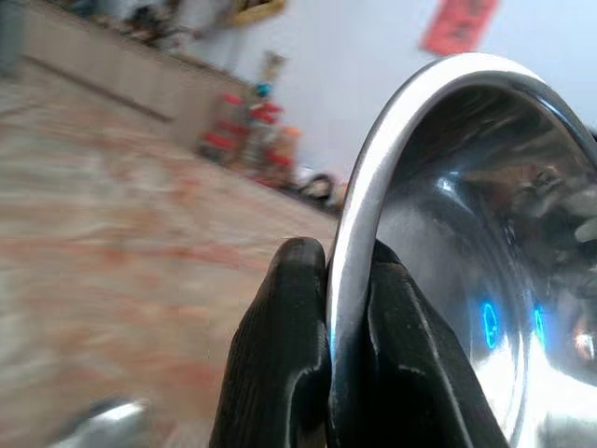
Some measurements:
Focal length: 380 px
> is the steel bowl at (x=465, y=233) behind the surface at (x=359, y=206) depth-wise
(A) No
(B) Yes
B
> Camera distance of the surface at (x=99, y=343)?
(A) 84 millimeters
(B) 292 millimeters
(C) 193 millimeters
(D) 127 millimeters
B
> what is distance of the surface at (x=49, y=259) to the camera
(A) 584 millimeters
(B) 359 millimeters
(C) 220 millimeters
B
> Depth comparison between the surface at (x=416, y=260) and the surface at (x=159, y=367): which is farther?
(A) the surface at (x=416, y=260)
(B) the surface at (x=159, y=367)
B
